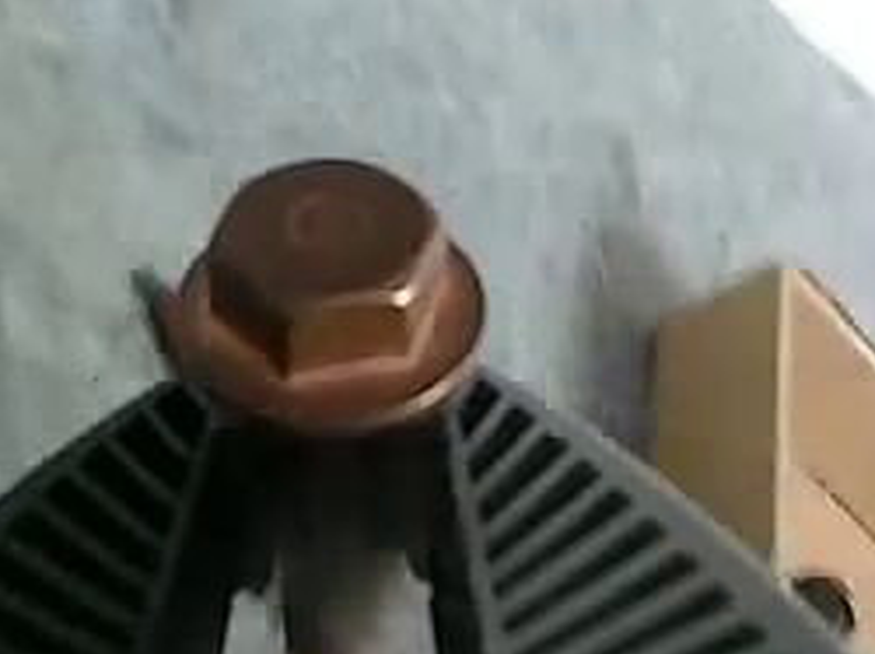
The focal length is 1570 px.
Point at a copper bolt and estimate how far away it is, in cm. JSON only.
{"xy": [327, 313], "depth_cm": 10.5}
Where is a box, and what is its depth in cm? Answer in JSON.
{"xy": [785, 473], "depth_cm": 35.7}
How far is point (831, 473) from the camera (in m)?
0.433
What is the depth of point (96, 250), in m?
0.283
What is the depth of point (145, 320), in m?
0.284
